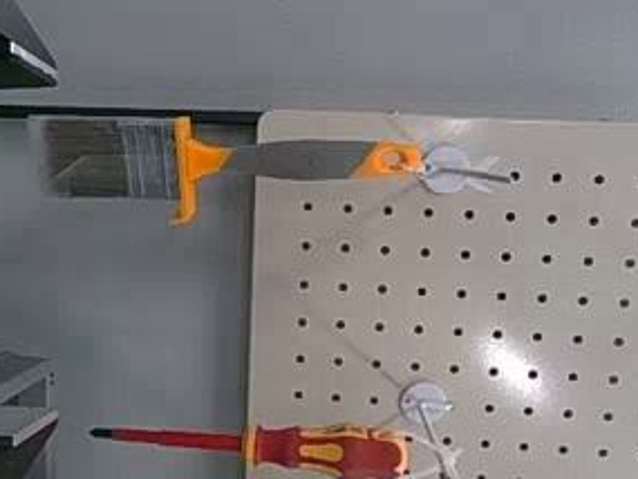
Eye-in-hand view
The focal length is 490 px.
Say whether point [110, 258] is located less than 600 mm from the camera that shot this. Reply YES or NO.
YES.
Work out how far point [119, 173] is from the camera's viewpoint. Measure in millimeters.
About 286 mm.
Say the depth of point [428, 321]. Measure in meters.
About 0.365 m.
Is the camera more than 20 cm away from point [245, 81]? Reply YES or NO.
YES.
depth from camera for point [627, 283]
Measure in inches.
About 14.2 in.
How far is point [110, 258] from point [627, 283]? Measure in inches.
About 15.5 in.
